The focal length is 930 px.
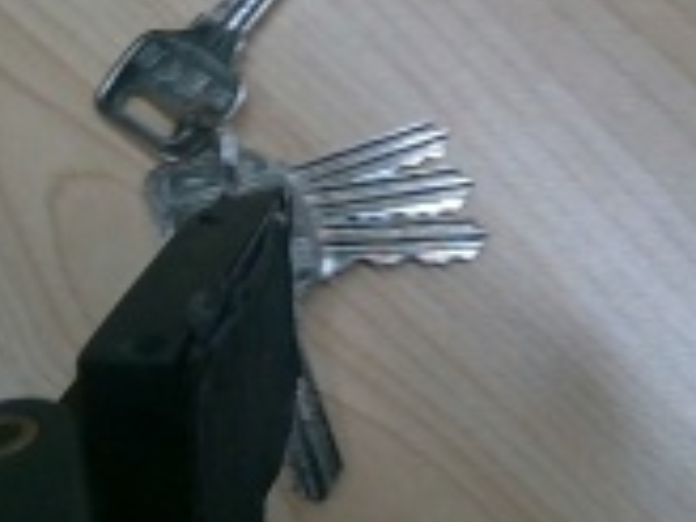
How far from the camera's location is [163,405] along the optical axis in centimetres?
7.2

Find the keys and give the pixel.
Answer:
(299, 193)

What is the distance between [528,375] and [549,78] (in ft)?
0.175

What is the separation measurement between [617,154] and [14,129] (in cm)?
10.6

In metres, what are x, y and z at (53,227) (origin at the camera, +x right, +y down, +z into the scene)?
(-0.050, -0.006, 0.165)

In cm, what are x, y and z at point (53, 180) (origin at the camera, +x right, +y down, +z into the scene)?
(-5.0, -1.4, 16.6)

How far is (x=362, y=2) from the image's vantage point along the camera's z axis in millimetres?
168

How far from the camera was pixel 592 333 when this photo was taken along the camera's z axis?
155 mm

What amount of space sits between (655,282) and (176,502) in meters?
0.106

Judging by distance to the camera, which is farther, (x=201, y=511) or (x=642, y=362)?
(x=642, y=362)

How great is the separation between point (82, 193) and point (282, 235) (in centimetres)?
7.8

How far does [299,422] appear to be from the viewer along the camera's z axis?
15.4 centimetres

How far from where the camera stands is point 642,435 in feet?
0.496

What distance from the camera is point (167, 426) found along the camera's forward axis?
7.2 cm

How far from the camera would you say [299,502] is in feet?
0.506

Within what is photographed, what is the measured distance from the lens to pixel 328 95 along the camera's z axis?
0.542 feet

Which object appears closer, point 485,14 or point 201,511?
point 201,511
